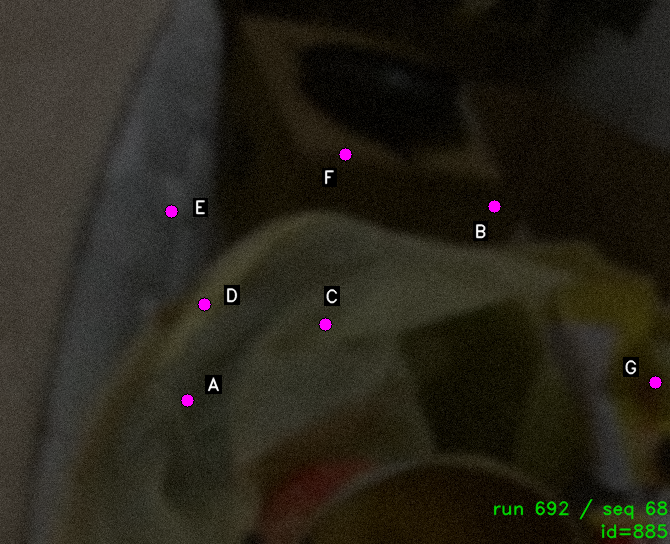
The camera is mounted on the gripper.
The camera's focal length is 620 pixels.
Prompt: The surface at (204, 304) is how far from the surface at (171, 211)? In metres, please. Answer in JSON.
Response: {"answer_m": 0.085}

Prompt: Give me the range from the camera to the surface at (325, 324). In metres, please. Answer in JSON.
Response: {"answer_m": 0.181}

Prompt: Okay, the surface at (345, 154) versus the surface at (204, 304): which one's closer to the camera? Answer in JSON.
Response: {"answer": "surface at (204, 304)"}

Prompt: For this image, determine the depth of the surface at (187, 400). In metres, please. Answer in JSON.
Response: {"answer_m": 0.162}

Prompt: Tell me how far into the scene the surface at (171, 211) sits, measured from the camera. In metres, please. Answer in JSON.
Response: {"answer_m": 0.254}

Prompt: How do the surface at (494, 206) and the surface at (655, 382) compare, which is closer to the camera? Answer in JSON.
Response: {"answer": "surface at (655, 382)"}

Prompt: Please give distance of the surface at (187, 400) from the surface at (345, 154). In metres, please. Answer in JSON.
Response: {"answer_m": 0.547}

